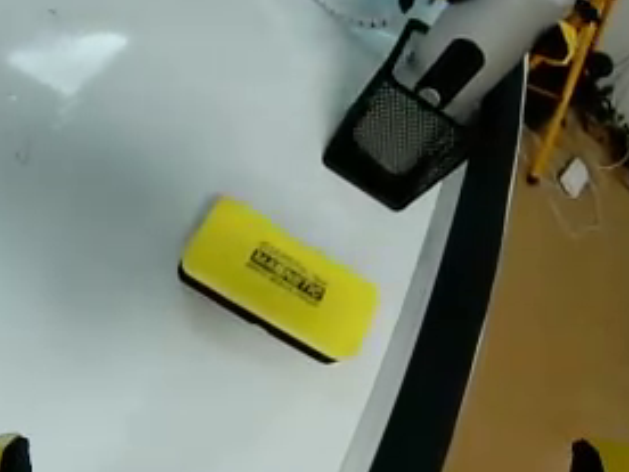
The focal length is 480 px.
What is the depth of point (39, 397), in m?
0.214
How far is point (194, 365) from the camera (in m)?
0.253
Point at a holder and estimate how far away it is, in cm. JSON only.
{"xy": [415, 128], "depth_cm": 27.6}
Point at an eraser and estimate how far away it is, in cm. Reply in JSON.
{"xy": [279, 279], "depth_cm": 26.4}
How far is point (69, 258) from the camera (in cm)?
24.9
